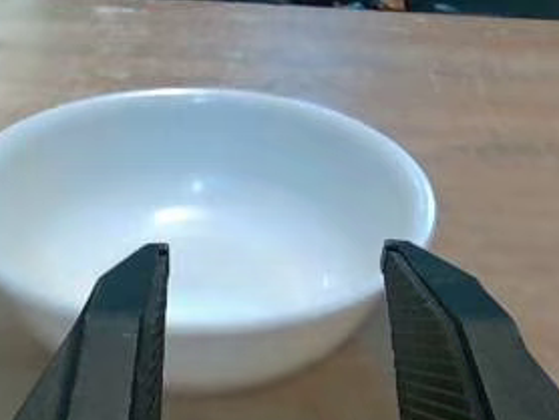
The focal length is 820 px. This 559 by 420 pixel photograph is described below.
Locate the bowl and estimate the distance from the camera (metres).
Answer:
(192, 222), 0.303 metres

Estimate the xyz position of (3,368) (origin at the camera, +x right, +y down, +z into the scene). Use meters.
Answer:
(-0.081, 0.046, 0.235)

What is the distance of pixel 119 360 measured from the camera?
0.08m

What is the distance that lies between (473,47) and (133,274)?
0.48 metres

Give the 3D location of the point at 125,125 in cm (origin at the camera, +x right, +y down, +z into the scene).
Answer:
(-5.9, -3.2, 30.8)

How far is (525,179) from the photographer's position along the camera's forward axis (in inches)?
14.52

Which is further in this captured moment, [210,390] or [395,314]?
[210,390]

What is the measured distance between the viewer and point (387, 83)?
0.47 m

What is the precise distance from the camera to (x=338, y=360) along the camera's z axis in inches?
9.63

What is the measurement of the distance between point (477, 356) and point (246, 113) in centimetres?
24.1

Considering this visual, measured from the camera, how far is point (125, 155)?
0.991 ft

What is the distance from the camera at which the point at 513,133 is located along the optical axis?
41.3 cm

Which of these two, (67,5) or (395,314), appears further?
(67,5)

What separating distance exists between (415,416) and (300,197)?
21.3 centimetres

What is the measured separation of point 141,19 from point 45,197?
316 mm

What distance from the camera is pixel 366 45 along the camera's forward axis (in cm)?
52.8

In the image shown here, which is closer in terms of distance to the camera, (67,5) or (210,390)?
(210,390)

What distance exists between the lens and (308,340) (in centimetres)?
20.7
